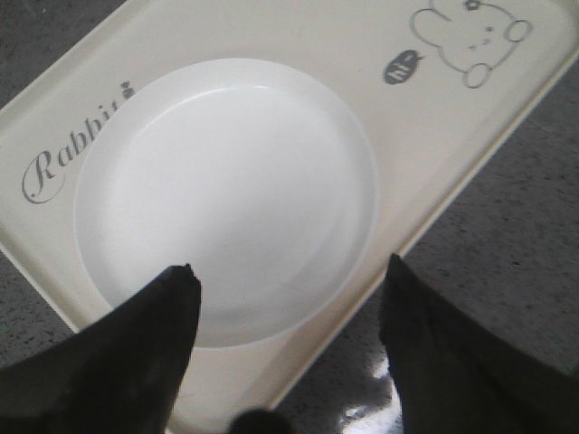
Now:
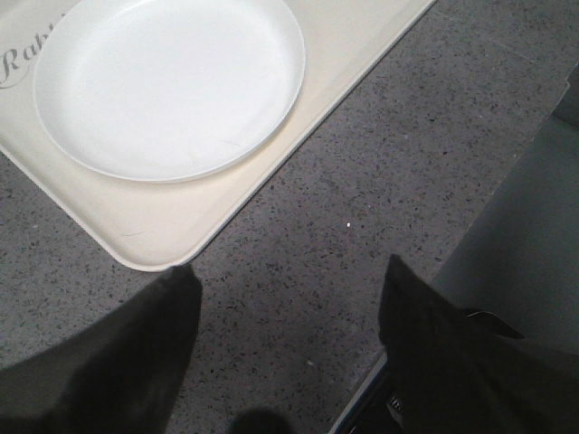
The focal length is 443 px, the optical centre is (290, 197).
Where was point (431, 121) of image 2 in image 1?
[516, 265]
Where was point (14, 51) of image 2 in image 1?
[47, 153]
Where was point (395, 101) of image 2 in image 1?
[475, 236]
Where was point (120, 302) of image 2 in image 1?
out of view
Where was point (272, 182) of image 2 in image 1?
[337, 333]
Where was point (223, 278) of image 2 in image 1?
out of view
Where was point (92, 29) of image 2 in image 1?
[134, 131]
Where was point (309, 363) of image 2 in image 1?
out of view
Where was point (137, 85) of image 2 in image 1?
[187, 205]
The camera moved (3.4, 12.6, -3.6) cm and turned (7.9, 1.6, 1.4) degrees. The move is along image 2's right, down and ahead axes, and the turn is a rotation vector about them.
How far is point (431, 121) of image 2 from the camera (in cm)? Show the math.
In image 1: (516, 265)
Lens distortion: small
With the camera's turn undone = (516, 265) rotated by (-7.9, -1.6, -1.4) degrees = (510, 322)
Shift in y = 322 - 121 = 201 px
Pixels from centre = 322 - 197 = 125 px
Depth = (focal length * move down - pixels from centre * move ahead) / shift = (443 * 12.6 - 125 * (-3.6)) / 201 = (5581.8 - (-450)) / 201 = 6031.8 / 201 = 30.0 cm
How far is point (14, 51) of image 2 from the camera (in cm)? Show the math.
In image 1: (47, 153)
Lens distortion: small
With the camera's turn undone = (47, 153) rotated by (-7.9, -1.6, -1.4) degrees = (31, 220)
Shift in y = 220 - 51 = 169 px
Pixels from centre = 220 - 197 = 23 px
Depth = (focal length * move down - pixels from centre * move ahead) / shift = (443 * 12.6 - 23 * (-3.6)) / 169 = (5581.8 - (-82.8)) / 169 = 5664.6 / 169 = 33.5 cm
